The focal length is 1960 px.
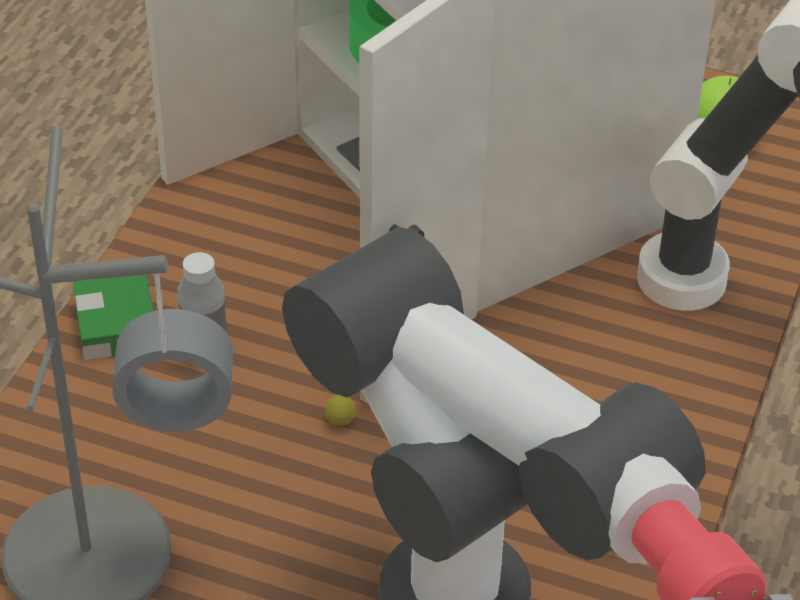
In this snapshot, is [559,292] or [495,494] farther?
[559,292]

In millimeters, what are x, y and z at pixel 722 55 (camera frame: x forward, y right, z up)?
(3667, 604, 458)

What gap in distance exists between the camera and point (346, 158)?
215.1 centimetres

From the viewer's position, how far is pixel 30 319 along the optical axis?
10.289 feet

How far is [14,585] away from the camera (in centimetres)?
172.4

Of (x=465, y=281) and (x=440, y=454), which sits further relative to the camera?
(x=465, y=281)

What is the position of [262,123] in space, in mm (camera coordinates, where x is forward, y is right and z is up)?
(2158, -152, 195)

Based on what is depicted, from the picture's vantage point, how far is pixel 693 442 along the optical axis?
1.54 m

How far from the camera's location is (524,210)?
6.373 ft

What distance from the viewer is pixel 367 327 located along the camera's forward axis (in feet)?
5.05

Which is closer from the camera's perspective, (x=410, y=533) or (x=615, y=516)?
(x=615, y=516)

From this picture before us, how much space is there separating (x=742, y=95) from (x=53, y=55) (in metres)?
2.08

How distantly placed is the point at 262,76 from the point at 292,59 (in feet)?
0.13

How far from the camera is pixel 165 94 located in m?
2.05

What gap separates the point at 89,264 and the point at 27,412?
1.370 feet

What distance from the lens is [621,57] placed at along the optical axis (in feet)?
6.17

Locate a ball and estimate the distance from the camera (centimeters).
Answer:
[340,410], 186.4 centimeters

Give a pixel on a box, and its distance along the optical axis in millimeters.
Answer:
[109,311], 1951 millimeters

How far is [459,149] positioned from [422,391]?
0.32 m
